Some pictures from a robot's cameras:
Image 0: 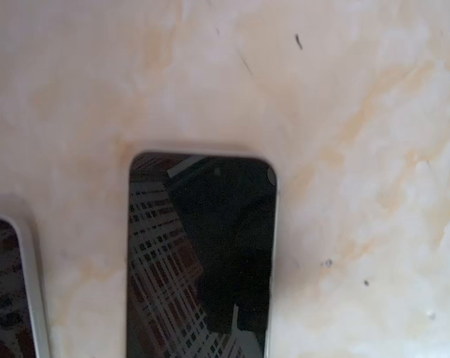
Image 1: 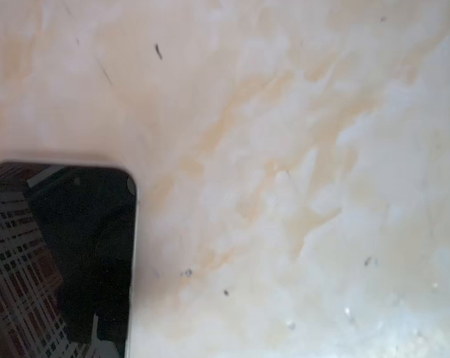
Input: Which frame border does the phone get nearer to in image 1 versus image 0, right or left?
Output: Left
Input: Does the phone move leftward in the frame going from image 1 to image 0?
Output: No
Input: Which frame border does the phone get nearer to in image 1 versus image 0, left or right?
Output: Left
